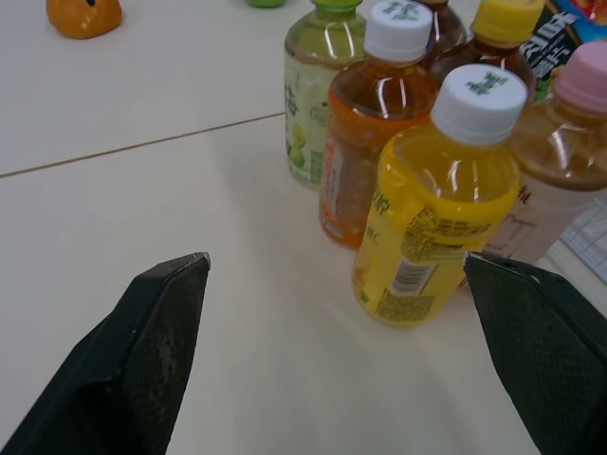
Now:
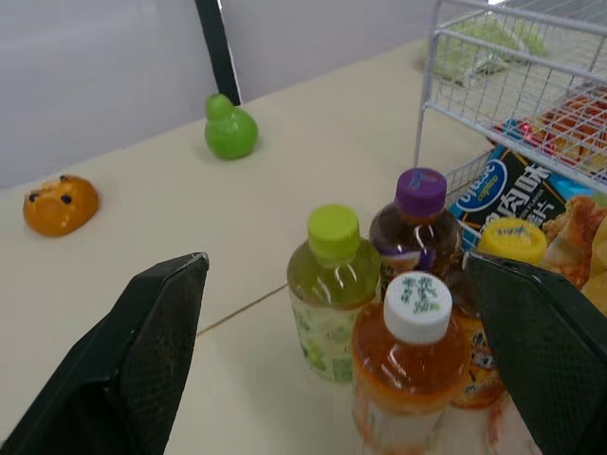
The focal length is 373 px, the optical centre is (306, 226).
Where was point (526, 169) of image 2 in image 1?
[554, 16]
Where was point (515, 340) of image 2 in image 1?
on the gripper
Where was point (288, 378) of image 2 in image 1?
[268, 180]
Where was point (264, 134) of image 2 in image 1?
out of view
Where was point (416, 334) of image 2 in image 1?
[391, 44]
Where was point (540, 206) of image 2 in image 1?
[555, 51]
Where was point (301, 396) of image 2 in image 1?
[276, 195]
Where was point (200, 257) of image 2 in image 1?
on the gripper
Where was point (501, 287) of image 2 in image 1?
on the gripper
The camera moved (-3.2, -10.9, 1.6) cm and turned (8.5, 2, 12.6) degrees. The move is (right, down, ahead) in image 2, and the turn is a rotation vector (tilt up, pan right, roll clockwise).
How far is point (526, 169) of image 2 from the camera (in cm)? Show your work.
Same point in image 1: (554, 16)
Lens distortion: small
With the camera's turn undone = (554, 16) rotated by (-8.5, -2, -12.6) degrees = (477, 45)
Parallax in y = 45 - 169 = -124 px
Pixels from centre = 45 - 226 = -181 px
Depth = (focal length * move down - pixels from centre * move ahead) / parallax = (373 * (-10.9) - (-181) * 1.6) / (-124) = (-4065.7 - (-289.6)) / (-124) = -3776.1 / (-124) = 30.5 cm
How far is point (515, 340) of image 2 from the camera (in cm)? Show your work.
Same point in image 1: it moves with the camera, so can't triangulate
Depth by eye: about 8.0 cm
